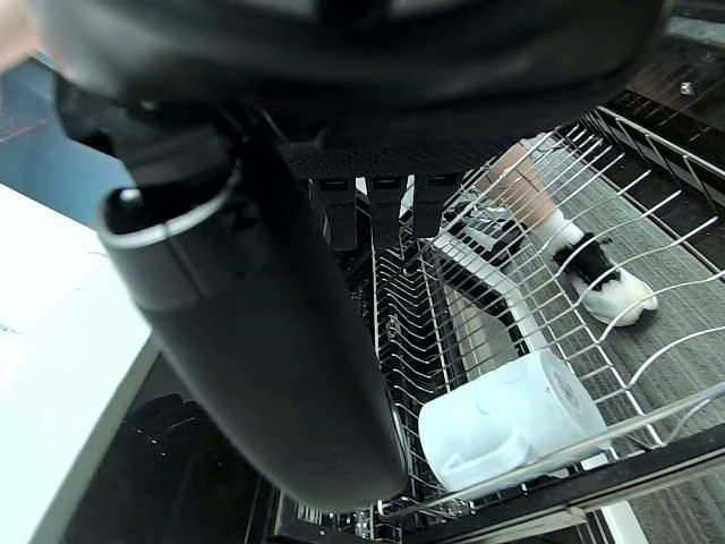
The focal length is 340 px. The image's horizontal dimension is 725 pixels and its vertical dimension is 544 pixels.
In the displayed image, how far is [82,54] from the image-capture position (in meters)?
0.040

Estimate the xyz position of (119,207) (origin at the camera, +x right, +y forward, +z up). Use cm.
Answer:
(-3.5, 4.8, 1.0)

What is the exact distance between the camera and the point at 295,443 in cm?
6.7

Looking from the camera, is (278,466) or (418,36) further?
(278,466)

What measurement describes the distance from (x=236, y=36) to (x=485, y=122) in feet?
0.122

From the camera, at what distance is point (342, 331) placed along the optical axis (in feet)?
0.207

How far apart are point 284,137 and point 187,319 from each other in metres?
0.032

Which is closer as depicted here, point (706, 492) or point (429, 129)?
point (429, 129)

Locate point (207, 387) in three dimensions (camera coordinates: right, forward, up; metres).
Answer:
(-0.027, 0.058, -0.019)

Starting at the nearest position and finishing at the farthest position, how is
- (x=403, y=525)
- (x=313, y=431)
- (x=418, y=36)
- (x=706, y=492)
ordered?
1. (x=418, y=36)
2. (x=313, y=431)
3. (x=403, y=525)
4. (x=706, y=492)

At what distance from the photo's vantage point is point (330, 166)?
7.8 centimetres

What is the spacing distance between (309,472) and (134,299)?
0.049 meters

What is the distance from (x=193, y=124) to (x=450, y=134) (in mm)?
39

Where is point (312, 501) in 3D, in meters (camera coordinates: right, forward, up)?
(-0.013, 0.078, -0.051)

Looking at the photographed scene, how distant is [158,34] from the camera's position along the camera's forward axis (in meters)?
0.039

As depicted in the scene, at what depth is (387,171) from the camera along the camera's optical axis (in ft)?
0.274

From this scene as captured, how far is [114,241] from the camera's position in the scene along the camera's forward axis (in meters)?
0.045

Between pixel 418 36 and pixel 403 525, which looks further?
pixel 403 525

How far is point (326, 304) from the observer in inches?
2.36

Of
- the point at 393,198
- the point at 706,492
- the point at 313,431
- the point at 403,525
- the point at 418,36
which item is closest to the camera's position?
the point at 418,36

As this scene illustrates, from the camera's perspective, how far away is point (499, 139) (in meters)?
0.060

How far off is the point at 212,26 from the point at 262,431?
0.207ft

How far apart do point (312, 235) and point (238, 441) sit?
43 mm
